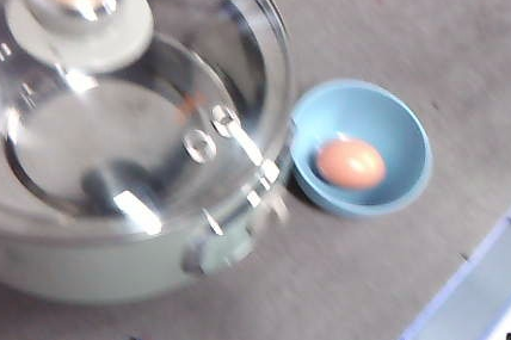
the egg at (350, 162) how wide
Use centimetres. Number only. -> 5.9
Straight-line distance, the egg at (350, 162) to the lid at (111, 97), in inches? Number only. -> 7.5
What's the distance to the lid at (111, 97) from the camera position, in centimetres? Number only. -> 40.9
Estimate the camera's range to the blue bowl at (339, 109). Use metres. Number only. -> 0.460
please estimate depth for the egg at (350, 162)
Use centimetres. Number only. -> 45.2
